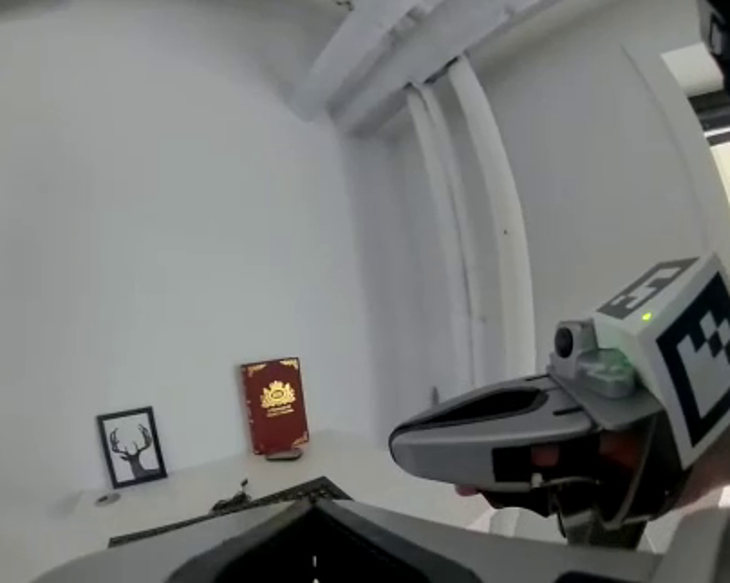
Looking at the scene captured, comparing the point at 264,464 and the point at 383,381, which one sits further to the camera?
the point at 383,381

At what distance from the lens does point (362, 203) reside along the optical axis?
113.9 cm

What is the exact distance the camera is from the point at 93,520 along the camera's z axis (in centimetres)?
24.2

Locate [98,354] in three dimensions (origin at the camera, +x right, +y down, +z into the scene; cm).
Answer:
(-66.5, 12.3, 47.2)

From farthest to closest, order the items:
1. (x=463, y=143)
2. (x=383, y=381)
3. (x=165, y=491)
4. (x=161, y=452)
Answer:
1. (x=383, y=381)
2. (x=463, y=143)
3. (x=161, y=452)
4. (x=165, y=491)

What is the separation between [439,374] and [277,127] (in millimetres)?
1182

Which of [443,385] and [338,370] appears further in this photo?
[443,385]

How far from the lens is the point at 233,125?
2.833ft

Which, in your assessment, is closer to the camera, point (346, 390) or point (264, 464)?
point (264, 464)

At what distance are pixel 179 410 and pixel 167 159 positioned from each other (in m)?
0.765

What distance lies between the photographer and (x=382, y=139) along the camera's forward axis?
1319mm

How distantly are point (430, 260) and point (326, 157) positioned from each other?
1.939 ft

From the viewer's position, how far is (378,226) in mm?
1165

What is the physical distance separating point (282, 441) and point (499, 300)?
29.67 inches

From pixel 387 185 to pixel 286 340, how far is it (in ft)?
2.778

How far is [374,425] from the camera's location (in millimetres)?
958

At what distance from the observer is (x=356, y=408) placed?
0.922m

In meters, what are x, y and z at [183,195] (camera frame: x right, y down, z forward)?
(-0.518, -0.315, 0.708)

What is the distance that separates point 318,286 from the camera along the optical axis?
0.930 m

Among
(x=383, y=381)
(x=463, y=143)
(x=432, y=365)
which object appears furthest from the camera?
(x=432, y=365)

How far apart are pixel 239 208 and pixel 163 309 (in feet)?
1.296

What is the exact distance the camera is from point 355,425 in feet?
2.967

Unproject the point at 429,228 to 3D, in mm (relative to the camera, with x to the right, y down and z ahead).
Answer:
(271, -269, 1196)
